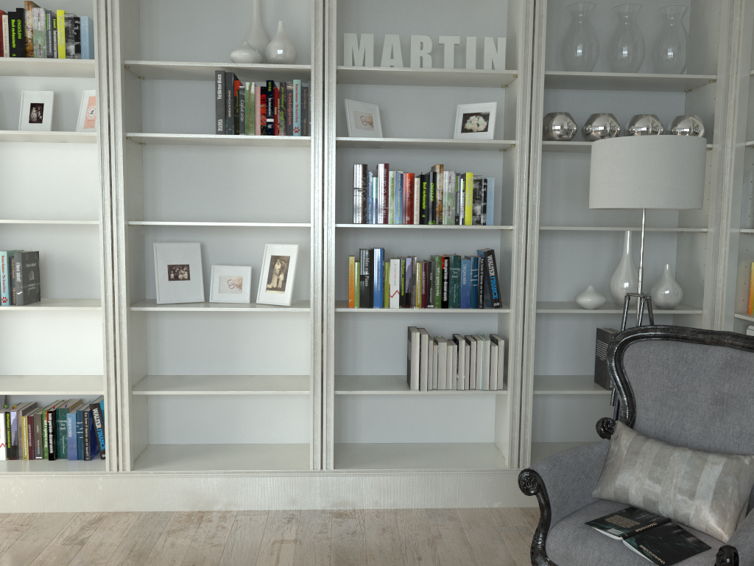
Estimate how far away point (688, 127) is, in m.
3.169
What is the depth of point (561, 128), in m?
3.135
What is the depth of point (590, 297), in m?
3.206
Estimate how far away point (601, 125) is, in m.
3.146
